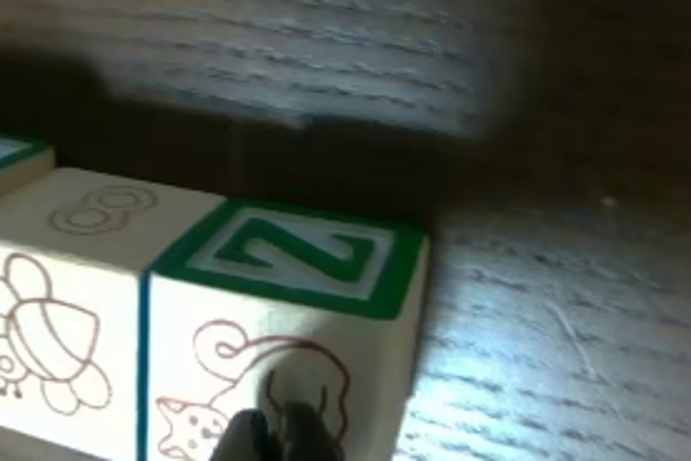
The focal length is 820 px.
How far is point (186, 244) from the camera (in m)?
0.107
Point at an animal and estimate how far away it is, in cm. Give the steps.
Pixel: (41, 347)
Edges: (29, 256), (54, 410)
Span in the image = sqrt((54 - 29)^2 + (410 - 256)^2) = 156 px
Physical span: about 2.1 cm
Distance from the camera = focal length * physical span / span in the image = 820 * 2.1 / 156 = 11.0 cm
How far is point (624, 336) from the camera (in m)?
0.109
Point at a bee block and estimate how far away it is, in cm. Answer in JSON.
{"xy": [53, 251], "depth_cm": 10.3}
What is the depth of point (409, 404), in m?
0.123
